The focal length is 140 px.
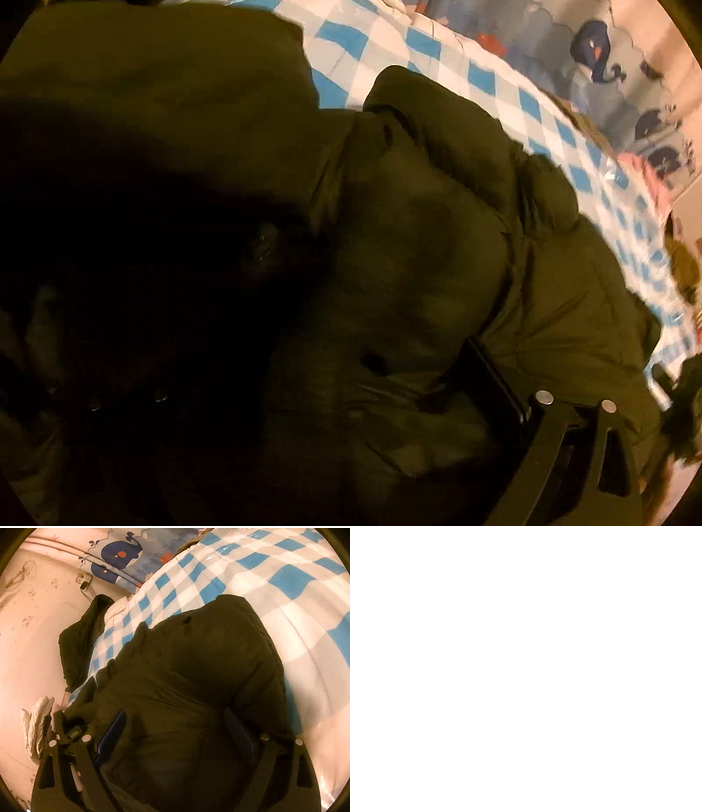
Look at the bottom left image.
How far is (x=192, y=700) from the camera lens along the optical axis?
138 mm

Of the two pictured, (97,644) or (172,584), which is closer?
(172,584)

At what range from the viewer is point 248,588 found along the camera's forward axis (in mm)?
134

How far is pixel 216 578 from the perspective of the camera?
0.201m

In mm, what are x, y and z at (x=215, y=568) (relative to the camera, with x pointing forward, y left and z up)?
(210, -84, 222)

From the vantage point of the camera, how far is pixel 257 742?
6.9 centimetres

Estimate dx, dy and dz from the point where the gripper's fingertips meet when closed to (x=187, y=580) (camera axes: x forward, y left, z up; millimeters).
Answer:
(160, -31, 279)

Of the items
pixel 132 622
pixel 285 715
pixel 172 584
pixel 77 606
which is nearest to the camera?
pixel 285 715

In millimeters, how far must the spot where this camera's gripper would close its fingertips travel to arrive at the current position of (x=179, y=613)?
221

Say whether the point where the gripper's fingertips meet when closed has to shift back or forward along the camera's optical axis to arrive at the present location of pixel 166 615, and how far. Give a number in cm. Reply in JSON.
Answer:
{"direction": "forward", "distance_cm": 18.2}

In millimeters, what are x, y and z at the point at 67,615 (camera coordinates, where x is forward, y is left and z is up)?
(786, 905, 484)

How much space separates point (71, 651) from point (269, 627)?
895 millimetres

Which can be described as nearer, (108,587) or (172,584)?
(172,584)

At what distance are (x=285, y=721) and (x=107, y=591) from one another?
1114mm

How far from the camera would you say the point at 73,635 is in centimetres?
63.8

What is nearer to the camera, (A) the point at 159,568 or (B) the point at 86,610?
(A) the point at 159,568

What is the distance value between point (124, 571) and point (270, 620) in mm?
803

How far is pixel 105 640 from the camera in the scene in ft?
1.753

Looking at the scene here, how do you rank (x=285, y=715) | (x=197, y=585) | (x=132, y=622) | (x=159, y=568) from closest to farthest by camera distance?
(x=285, y=715) → (x=197, y=585) → (x=132, y=622) → (x=159, y=568)

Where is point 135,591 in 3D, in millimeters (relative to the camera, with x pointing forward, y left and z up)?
(662, 236, 486)

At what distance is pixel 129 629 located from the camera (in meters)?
0.473

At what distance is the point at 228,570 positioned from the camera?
0.180 metres

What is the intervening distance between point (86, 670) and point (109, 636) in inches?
11.96

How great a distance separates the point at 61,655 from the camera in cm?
64.0

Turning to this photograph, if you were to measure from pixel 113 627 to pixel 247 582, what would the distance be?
561 millimetres

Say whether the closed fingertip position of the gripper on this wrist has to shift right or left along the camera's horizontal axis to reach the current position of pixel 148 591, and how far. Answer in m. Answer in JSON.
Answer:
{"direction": "left", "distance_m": 0.100}

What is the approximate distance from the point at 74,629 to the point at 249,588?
0.935 metres
